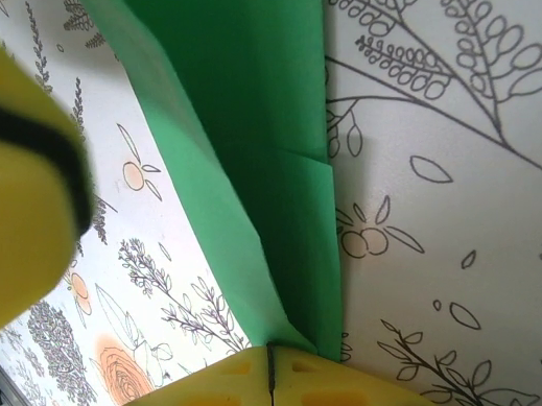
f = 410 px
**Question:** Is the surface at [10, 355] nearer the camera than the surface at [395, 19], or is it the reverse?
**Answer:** surface at [395, 19]

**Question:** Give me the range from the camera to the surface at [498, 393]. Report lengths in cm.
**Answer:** 6.3

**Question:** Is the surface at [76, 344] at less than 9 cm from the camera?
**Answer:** no

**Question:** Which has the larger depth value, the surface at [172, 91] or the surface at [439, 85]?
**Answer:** surface at [172, 91]

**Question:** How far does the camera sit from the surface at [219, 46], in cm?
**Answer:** 7.6

